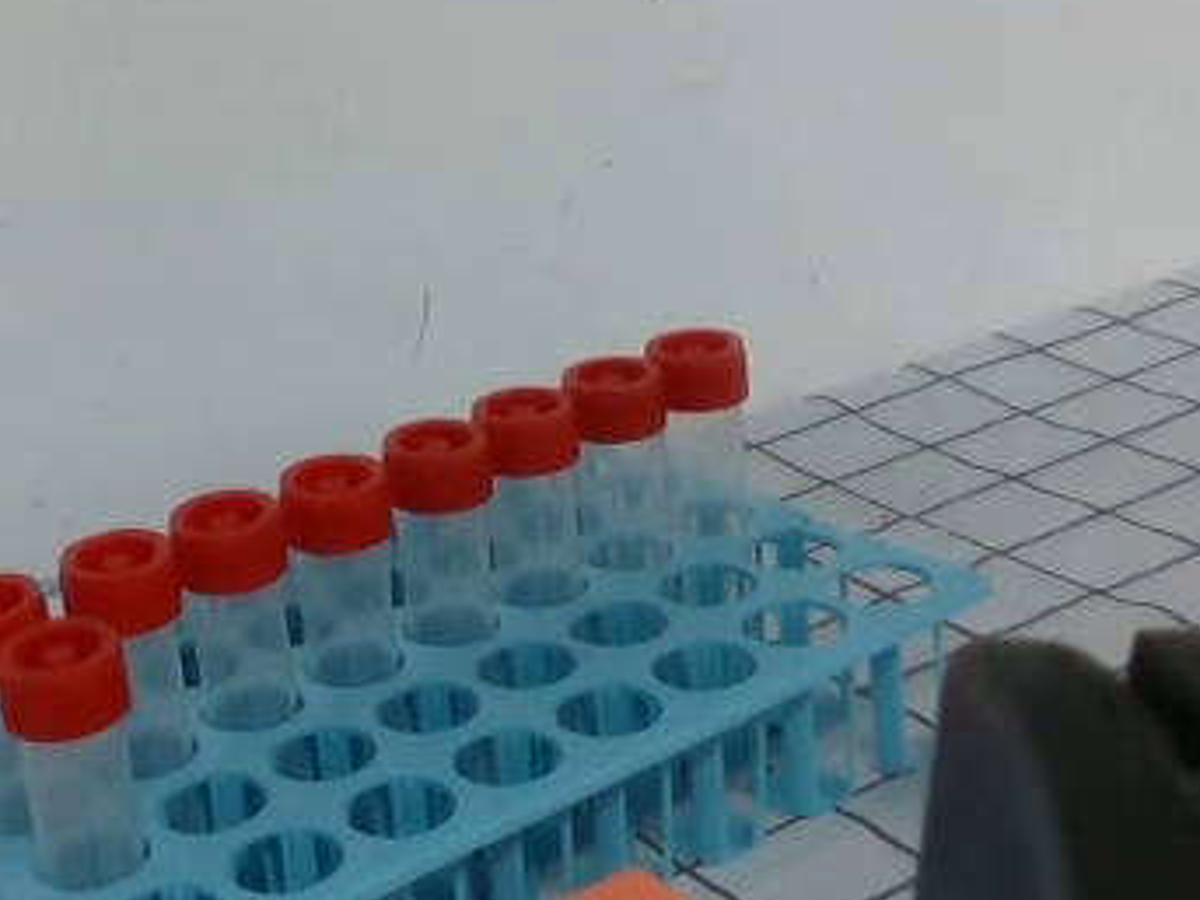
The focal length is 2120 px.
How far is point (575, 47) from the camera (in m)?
0.805
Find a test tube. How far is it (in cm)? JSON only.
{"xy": [117, 576], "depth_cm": 51.6}
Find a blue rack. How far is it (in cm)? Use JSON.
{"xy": [358, 849], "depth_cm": 49.3}
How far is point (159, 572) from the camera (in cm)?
52.3
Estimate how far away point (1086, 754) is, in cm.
9.7
